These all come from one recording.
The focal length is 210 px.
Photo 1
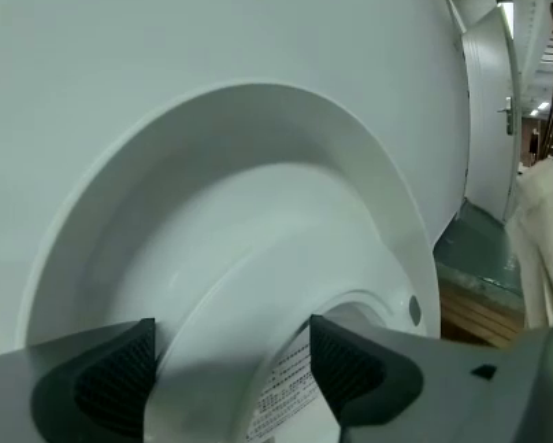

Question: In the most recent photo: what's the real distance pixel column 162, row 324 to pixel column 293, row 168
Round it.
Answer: 13cm.

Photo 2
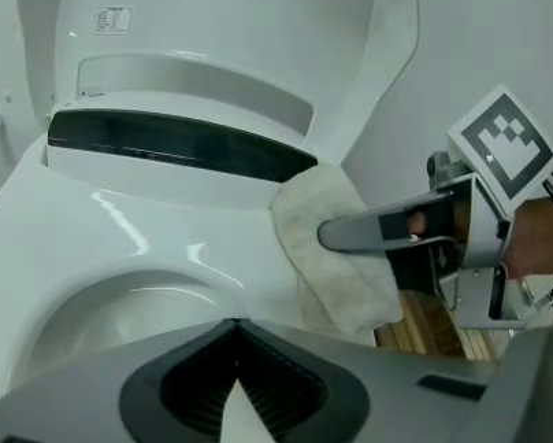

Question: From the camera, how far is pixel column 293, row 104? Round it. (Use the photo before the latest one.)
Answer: 10cm.

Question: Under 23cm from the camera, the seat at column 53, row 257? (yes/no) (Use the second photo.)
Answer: Yes.

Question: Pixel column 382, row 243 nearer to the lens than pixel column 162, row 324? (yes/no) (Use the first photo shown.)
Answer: No.

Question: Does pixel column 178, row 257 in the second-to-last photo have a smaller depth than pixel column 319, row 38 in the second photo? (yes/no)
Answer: Yes.

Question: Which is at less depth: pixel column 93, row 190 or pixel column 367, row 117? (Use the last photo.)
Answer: Pixel column 93, row 190.

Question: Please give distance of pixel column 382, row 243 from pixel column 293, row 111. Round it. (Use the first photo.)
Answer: 18cm.

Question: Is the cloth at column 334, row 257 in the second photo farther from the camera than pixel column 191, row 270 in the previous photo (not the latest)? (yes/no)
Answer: Yes.

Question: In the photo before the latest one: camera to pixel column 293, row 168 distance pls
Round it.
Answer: 14cm.

